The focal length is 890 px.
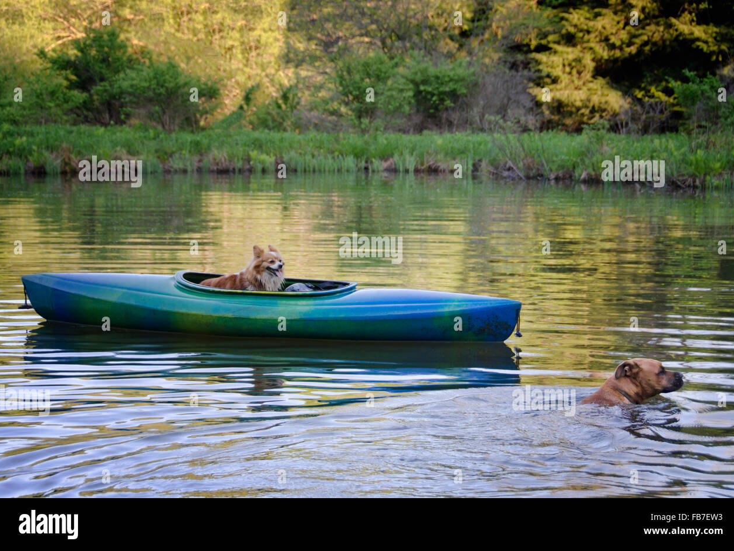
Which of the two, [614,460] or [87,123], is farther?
[87,123]

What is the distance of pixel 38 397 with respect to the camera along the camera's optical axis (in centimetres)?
549

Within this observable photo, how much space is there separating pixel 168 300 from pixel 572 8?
30.6 m

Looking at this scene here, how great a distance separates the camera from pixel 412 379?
614 cm

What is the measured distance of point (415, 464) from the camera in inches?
168

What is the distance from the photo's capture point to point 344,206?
57.7 feet

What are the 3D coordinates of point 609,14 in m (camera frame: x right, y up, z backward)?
(8.91, 9.57, -32.59)

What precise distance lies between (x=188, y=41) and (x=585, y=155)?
26209mm

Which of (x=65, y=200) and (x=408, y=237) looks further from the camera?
(x=65, y=200)

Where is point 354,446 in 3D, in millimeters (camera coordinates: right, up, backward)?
(-62, -863, -4489)

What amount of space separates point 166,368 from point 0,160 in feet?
65.3

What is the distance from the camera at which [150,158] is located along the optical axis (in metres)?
26.2

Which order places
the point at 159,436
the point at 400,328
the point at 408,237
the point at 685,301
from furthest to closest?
1. the point at 408,237
2. the point at 685,301
3. the point at 400,328
4. the point at 159,436

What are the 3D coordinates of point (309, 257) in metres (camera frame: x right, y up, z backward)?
(-0.72, 0.22, -11.10)

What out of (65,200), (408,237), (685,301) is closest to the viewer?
(685,301)

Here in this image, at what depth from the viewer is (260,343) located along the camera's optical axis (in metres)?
7.26

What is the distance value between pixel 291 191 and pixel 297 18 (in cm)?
2611

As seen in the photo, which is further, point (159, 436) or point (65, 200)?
point (65, 200)

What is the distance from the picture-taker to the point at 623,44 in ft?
107

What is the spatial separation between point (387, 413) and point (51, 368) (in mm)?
2676

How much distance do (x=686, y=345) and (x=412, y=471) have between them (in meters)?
3.60

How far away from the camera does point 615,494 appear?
3.94m
